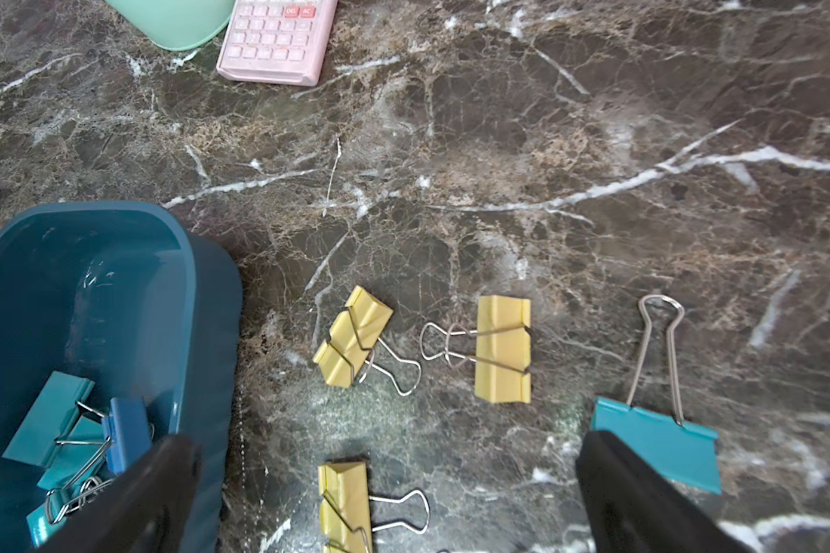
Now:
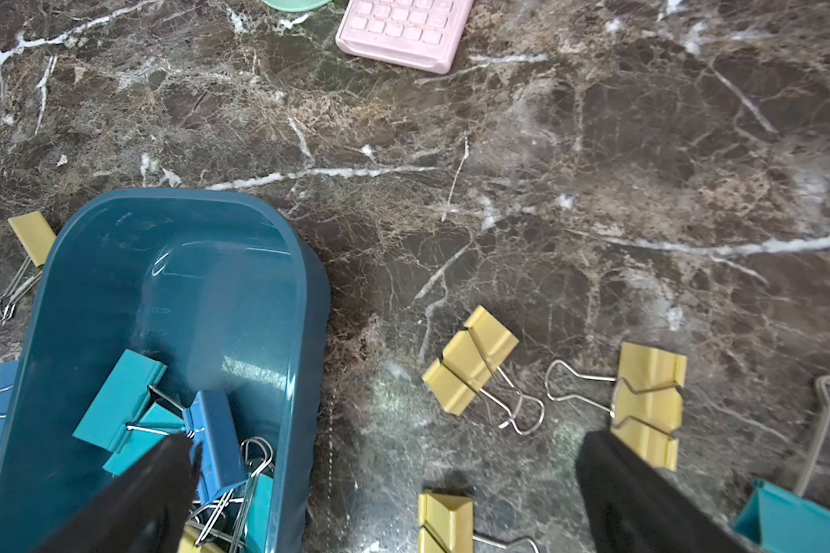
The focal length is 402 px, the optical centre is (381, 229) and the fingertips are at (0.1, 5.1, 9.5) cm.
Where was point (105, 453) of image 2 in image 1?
[37, 471]
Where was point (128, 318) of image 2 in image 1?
[55, 346]
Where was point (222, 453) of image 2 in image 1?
[131, 451]
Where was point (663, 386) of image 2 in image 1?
[508, 327]
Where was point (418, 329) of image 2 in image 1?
[310, 317]
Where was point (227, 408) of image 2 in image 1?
[142, 411]
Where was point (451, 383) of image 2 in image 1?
[333, 359]
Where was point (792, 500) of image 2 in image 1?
[623, 409]
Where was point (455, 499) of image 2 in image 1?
[349, 464]
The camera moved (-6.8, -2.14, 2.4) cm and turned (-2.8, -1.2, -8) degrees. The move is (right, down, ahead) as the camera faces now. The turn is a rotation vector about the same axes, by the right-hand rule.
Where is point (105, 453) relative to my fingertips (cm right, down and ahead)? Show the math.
Same point in image 1: (37, 471)
Lens distortion: small
Without the rotation = (37, 471) rotated by (2.8, 1.2, 8) degrees = (32, 394)
Disparity in x = 32 − 105 = -73 px
Pixels from centre = 32 − 381 = -349 px
Depth = (focal length × move right − pixels from centre × move ahead) / disparity = (402 × (-6.8) − (-349) × 2.4) / (-73) = (-2733.6 − (-837.6)) / (-73) = -1896 / (-73) = 26.0 cm
Right of the camera ≈ -17.9 cm
Down from the camera ≈ 13.6 cm
From the fingertips = (right, down, depth) − fingertips = (-17.9, 13.6, 26.0) − (0.1, 5.1, 9.5) = (-18.0, 8.5, 16.5) cm
Would closing now pinch that exact spot? no
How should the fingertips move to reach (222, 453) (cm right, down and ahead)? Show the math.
Same point in image 1: (131, 451)
Lens distortion: small
Without the rotation = (131, 451) rotated by (2.8, 1.2, 8) degrees = (122, 389)
Disparity in x = 122 − 222 = -100 px
Pixels from centre = 122 − 381 = -259 px
Depth = (focal length × move right − pixels from centre × move ahead) / disparity = (402 × (-6.8) − (-259) × 2.4) / (-100) = (-2733.6 − (-621.6)) / (-100) = -2112 / (-100) = 21.1 cm
Right of the camera ≈ -8.4 cm
Down from the camera ≈ 11.0 cm
From the fingertips = (right, down, depth) − fingertips = (-8.4, 11.0, 21.1) − (0.1, 5.1, 9.5) = (-8.5, 5.9, 11.6) cm
Would closing now pinch that exact spot? no
